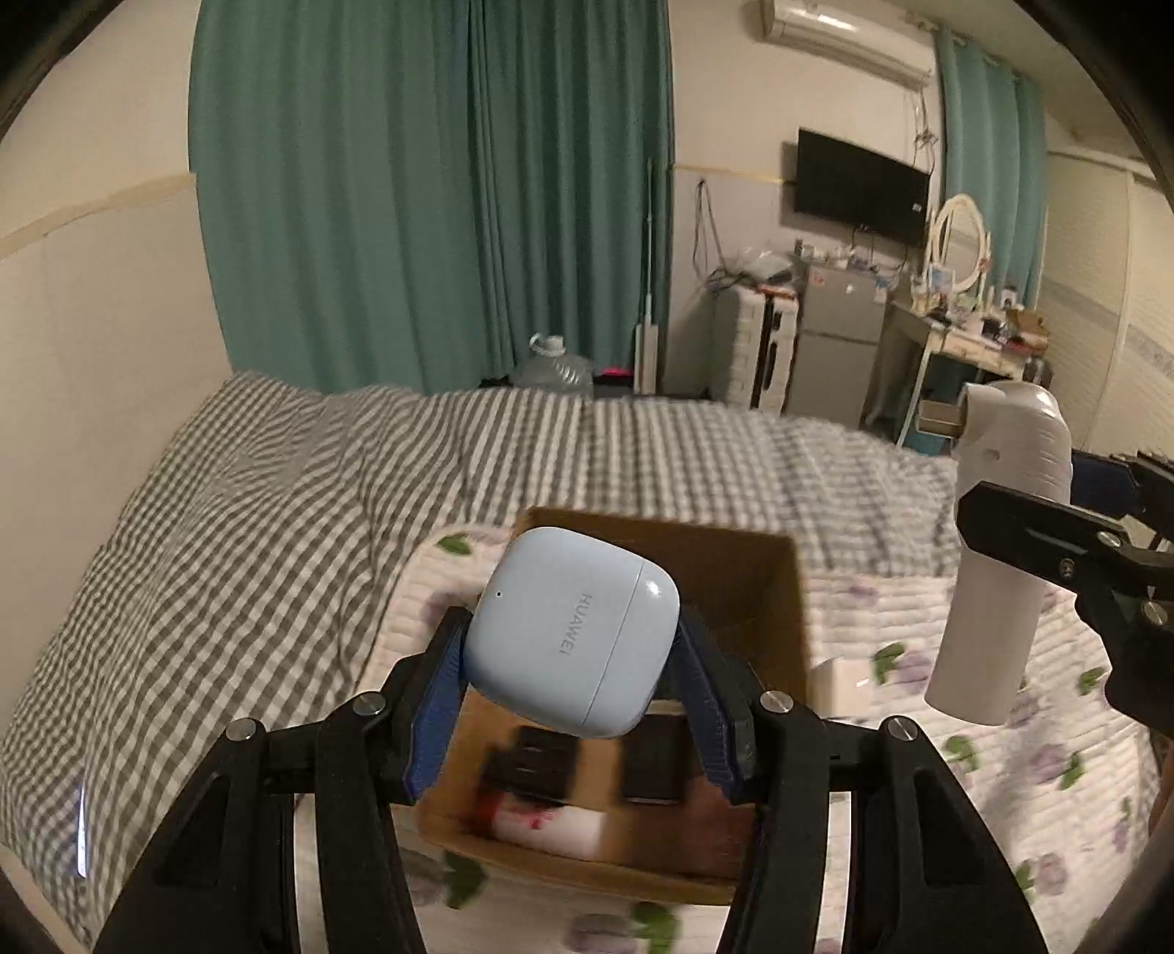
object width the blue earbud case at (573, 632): 4.6 cm
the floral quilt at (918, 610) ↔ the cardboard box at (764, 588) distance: 20.7 cm
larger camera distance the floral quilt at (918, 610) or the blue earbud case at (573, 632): The floral quilt
